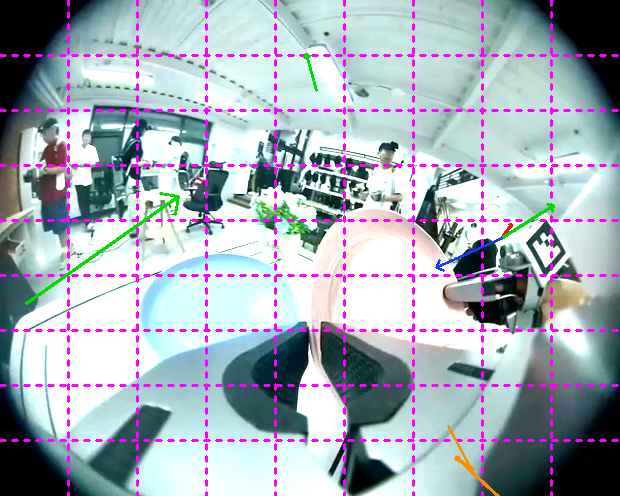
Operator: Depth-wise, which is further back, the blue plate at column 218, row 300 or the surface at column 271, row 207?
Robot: the surface at column 271, row 207
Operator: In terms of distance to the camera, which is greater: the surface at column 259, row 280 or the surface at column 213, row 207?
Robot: the surface at column 213, row 207
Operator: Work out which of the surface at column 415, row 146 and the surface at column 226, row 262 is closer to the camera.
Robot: the surface at column 226, row 262
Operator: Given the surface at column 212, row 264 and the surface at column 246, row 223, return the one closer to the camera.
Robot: the surface at column 212, row 264
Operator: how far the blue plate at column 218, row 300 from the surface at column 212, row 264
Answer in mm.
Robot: 93 mm
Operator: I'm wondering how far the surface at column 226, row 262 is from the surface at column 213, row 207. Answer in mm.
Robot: 2389 mm
